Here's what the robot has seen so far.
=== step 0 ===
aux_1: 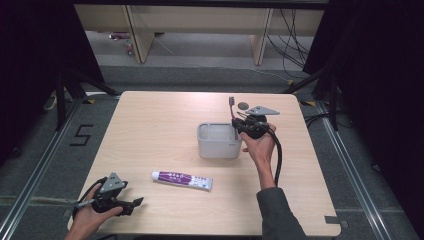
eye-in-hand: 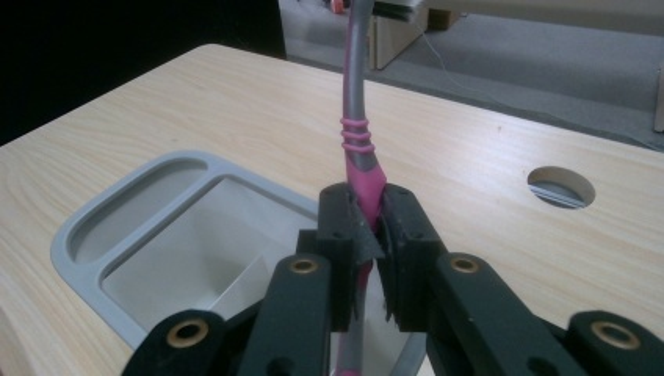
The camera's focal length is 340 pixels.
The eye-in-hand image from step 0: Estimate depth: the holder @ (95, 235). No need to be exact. 15 cm
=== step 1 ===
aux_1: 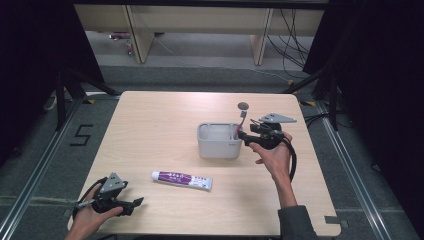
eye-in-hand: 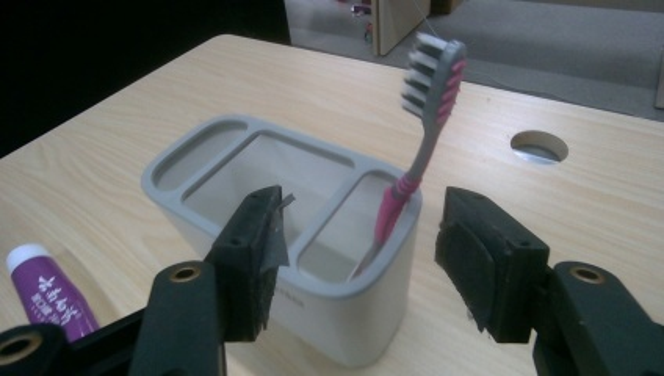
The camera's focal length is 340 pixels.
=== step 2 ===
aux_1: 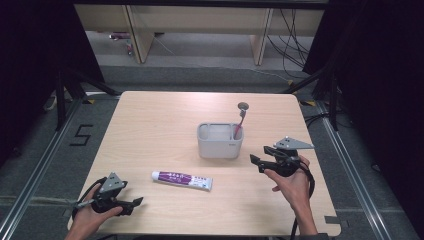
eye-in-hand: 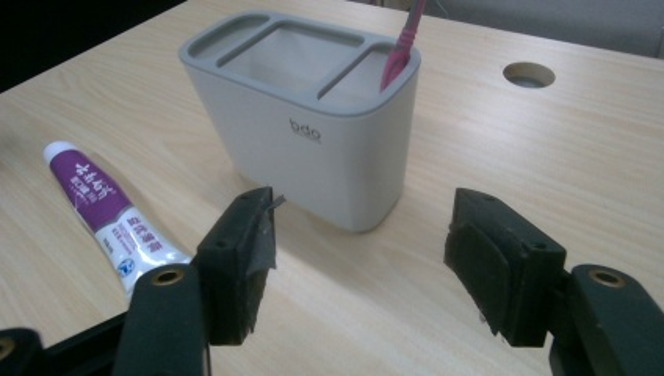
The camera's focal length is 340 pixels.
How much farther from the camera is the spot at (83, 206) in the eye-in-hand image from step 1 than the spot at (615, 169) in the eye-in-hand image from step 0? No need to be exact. 6 cm
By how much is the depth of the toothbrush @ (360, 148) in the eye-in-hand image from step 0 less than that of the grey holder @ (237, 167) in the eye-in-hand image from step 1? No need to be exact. 12 cm
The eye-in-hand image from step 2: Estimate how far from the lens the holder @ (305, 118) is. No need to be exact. 17 cm
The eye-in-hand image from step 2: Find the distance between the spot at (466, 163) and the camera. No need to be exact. 29 cm
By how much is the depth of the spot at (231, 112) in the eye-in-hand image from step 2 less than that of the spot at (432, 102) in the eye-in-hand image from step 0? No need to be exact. 16 cm
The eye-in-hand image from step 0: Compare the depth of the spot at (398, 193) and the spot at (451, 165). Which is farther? the spot at (451, 165)
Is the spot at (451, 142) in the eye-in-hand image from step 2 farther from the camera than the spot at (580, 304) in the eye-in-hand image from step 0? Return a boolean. true
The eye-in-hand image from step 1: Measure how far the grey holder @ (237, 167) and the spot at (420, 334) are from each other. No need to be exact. 16 cm
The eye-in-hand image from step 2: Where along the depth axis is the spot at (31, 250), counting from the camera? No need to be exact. 27 cm
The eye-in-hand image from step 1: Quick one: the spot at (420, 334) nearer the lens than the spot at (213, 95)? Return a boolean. true
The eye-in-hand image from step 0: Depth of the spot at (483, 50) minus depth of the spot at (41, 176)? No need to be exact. 145 cm
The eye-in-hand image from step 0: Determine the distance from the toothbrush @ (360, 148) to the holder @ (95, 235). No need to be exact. 13 cm
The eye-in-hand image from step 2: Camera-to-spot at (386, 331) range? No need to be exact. 21 cm
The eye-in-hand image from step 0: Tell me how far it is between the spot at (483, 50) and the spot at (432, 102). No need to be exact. 170 cm
